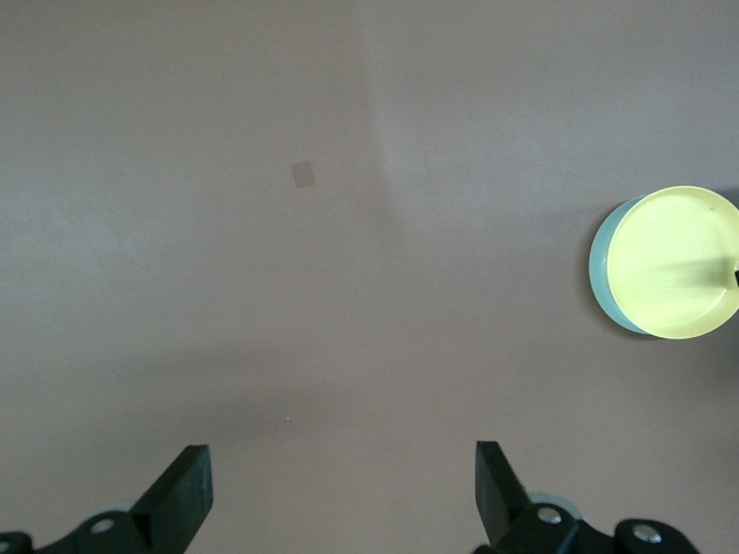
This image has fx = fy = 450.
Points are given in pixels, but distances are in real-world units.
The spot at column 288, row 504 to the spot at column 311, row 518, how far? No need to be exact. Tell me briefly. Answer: Roughly 35 millimeters in a straight line.
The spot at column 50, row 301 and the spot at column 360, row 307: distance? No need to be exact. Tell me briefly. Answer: It comes to 383 millimeters.
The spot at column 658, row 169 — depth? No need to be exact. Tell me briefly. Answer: 562 millimeters, roughly.
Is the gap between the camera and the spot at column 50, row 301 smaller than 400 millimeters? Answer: no
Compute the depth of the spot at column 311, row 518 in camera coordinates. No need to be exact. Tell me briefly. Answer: I'd say 576 millimeters.
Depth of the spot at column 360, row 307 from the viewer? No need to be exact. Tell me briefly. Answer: About 560 millimeters.
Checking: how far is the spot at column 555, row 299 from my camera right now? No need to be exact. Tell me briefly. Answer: 568 millimeters or so.
